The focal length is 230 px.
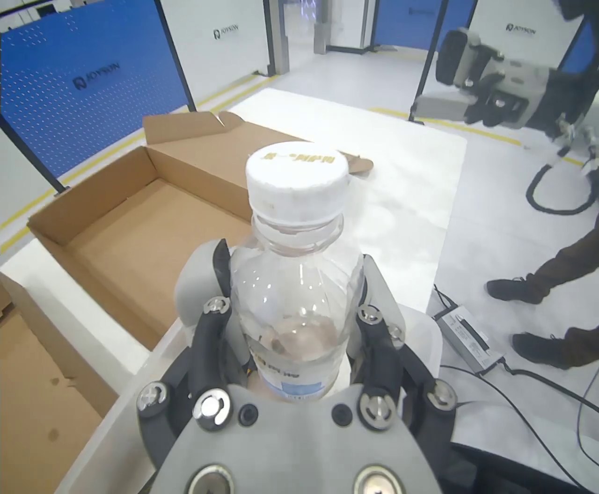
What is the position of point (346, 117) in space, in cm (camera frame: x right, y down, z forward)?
(13.6, -36.3, 57.6)

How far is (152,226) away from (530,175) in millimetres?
2434

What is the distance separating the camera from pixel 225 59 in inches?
93.97

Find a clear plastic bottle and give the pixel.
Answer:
(299,299)

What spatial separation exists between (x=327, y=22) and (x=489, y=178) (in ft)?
12.25

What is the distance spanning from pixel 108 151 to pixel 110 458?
8.414 feet

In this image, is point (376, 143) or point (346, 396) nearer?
point (346, 396)

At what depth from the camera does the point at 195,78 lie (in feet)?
7.29

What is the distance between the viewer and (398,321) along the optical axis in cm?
9.6

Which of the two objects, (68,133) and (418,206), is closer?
(418,206)

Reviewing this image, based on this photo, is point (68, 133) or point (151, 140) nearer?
point (151, 140)

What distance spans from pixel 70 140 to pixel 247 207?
229.4 cm

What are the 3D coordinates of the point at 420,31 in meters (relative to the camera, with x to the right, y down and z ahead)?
(1.885, -3.388, 3.084)

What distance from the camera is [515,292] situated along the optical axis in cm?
95.3

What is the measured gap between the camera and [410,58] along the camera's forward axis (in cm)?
336.3

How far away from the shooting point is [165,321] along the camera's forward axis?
0.28 meters

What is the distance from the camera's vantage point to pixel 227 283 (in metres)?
0.11

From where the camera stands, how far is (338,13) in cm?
326.6
